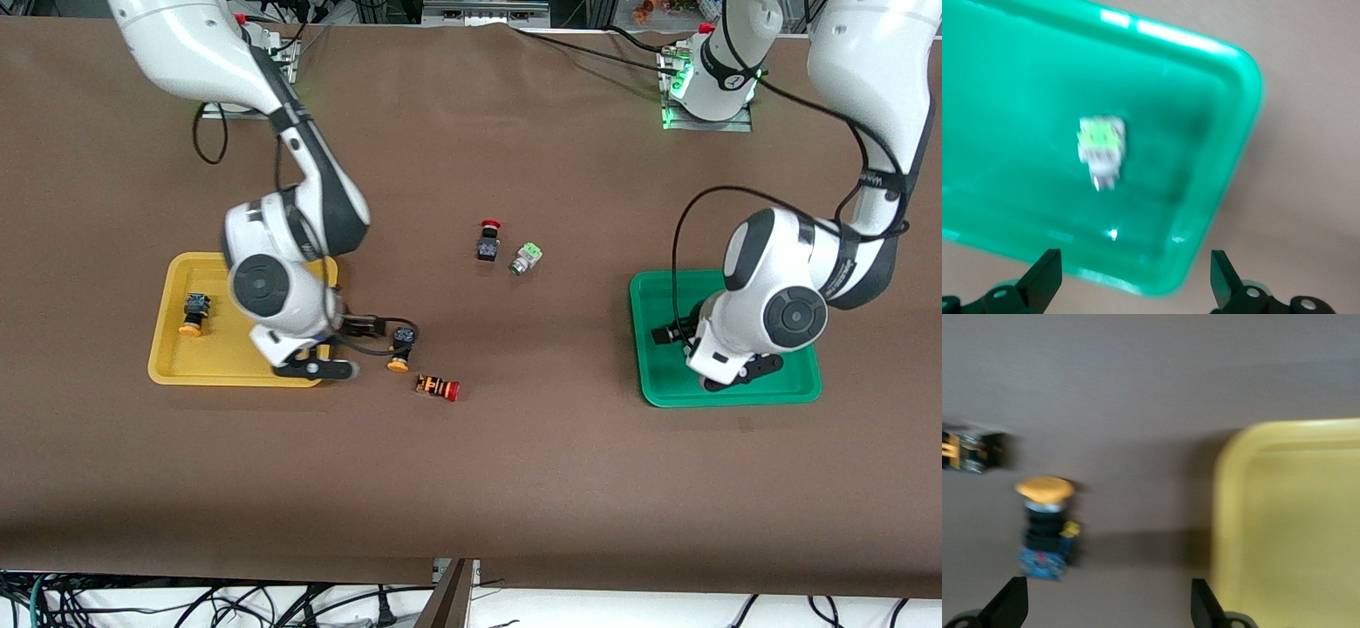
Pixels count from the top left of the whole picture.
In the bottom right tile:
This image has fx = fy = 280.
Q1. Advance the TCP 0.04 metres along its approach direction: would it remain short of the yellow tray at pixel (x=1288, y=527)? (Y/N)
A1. Y.

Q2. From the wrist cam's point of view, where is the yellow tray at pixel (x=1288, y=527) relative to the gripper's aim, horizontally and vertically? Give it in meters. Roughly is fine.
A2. 0.14 metres to the right, 0.02 metres up.

